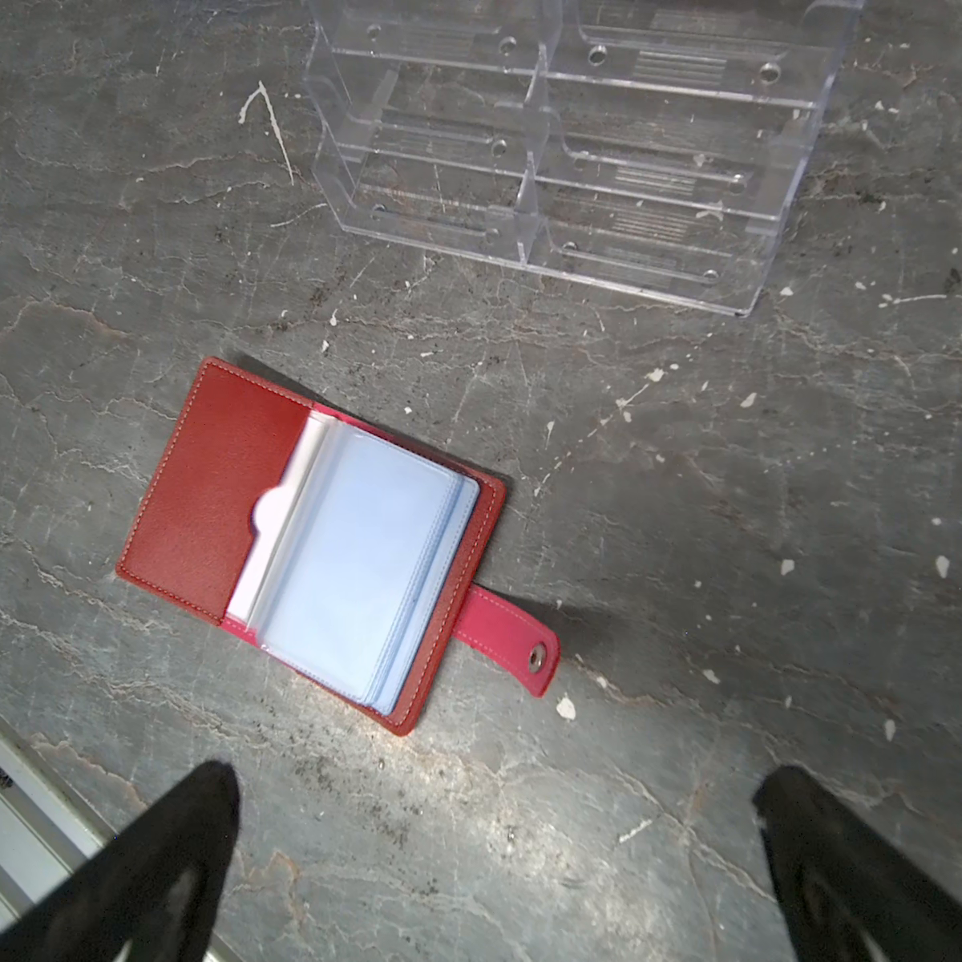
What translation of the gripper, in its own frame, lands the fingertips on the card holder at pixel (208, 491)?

Left: 13.4 centimeters; down: 2.9 centimeters; forward: 16.2 centimeters.

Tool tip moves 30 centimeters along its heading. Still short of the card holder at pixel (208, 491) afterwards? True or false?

False.

